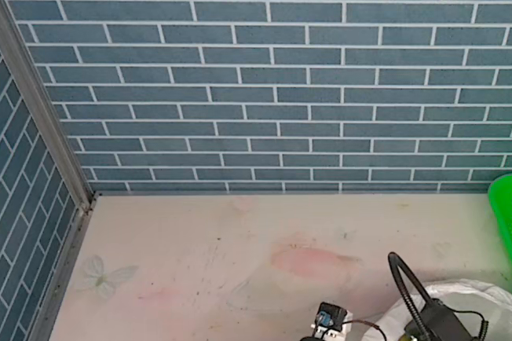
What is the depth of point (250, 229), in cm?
117.4
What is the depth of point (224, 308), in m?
1.062
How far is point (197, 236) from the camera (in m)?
1.169
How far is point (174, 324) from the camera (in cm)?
103.2
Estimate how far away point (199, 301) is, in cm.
107.2
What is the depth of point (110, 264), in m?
1.123
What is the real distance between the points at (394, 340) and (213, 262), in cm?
47.9
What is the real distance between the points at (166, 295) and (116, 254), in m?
0.151
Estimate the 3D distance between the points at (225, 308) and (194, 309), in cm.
5.8
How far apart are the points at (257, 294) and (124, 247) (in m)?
0.297
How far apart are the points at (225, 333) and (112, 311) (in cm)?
21.9
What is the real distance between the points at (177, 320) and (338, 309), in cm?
42.9
